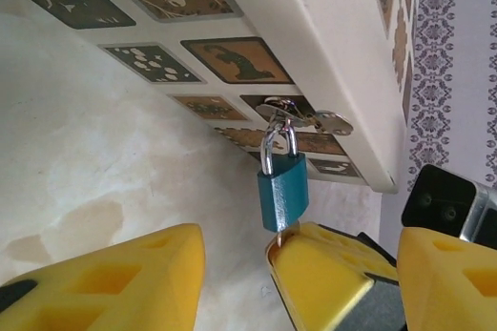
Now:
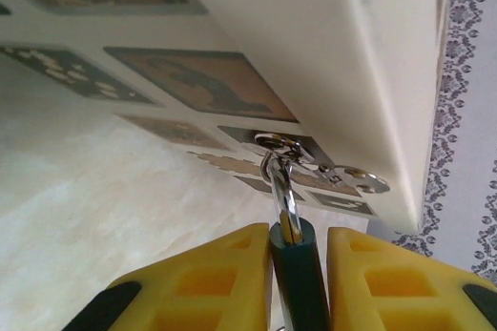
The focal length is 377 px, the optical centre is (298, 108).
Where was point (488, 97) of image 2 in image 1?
[470, 132]
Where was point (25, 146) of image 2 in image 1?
[156, 191]
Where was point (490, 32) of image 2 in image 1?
[462, 75]
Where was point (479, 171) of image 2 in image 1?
hidden
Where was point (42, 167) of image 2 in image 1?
[163, 205]
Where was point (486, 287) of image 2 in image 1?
on the gripper
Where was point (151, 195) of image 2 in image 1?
[219, 227]
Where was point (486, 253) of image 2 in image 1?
hidden
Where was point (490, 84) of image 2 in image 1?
[470, 120]
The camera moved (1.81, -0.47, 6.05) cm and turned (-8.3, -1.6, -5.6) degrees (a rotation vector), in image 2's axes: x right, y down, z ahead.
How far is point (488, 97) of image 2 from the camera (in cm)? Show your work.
Match in image 1: (470, 132)
Lens distortion: small
Corrected for the turn = (470, 132) rotated by (8.3, 1.6, 5.6) degrees = (482, 95)
Disparity in x = 482 − 488 = -6 px, too small to triangulate
Depth ≈ 61.1 cm
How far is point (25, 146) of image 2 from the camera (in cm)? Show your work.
Match in image 1: (156, 191)
Lens distortion: small
Corrected for the turn = (156, 191) rotated by (8.3, 1.6, 5.6) degrees = (166, 121)
Disparity in x = 166 − 25 = 141 px
Pixels from centre = 166 − 298 = -132 px
Depth = (focal length × move right − pixels from centre × move ahead) ÷ disparity = (377 × 1.81 − (-132) × 6.05) ÷ 141 = (682.37 − (-798.6)) ÷ 141 = 1480.97 ÷ 141 = 10.5 cm
